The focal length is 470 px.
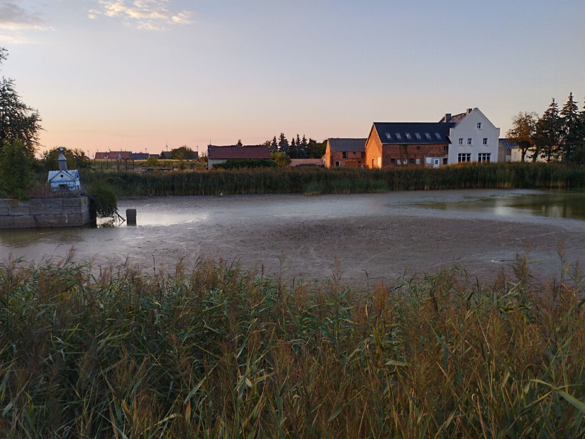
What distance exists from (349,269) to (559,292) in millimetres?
3960

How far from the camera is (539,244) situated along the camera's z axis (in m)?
10.0

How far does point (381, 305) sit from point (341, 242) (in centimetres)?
714

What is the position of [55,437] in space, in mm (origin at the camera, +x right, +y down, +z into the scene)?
(-1036, 952, 2043)

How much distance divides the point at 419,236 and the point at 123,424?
9960 millimetres

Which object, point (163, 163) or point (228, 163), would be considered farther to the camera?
point (163, 163)

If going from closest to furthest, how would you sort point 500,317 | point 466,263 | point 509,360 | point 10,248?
point 509,360, point 500,317, point 466,263, point 10,248

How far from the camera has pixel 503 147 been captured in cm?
6688

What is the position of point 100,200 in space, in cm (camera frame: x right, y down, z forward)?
(-654, -64, 1599)

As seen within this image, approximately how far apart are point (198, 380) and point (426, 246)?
8084 mm

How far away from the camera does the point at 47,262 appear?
596 centimetres

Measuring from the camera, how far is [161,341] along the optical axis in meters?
3.40

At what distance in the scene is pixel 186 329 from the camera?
3.58 metres

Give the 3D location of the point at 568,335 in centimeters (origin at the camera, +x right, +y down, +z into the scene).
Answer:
(162, 68, 276)

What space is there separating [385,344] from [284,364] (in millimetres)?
1324

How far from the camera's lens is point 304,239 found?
11219mm

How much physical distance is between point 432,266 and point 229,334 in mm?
5600

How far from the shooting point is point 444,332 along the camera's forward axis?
3.02 metres

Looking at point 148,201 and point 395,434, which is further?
point 148,201

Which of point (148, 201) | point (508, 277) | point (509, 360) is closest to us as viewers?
point (509, 360)

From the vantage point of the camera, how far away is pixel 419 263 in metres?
8.12

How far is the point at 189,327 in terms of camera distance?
355 centimetres

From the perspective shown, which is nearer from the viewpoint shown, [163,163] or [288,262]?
[288,262]
